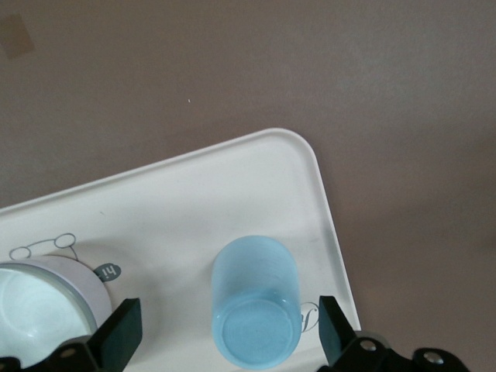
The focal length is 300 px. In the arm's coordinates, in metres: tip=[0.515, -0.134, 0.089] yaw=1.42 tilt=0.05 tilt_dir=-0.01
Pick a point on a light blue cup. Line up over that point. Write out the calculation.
Light blue cup: pixel (256, 311)
Where the gripper would land: (232, 296)
Gap right in the picture ≈ 0.014 m
Gap up in the picture ≈ -0.007 m
Picture right, in the arm's axes = (cos(yaw), sin(yaw)) = (cos(1.42), sin(1.42)) = (0.150, 0.989)
Picture up, in the arm's axes = (-sin(yaw), cos(yaw)) = (-0.989, 0.150)
Move = gap right × picture right + gap up × picture up = 0.014 × (0.150, 0.989) + (-0.007) × (-0.989, 0.150) = (0.009, 0.013) m
New position = tip + move = (0.515, -0.134) + (0.009, 0.013) = (0.524, -0.121) m
Length of the move = √(0.009² + 0.013²) = 0.016 m
Already lined up (within 0.02 m)? 0.016 < 0.02, so yes
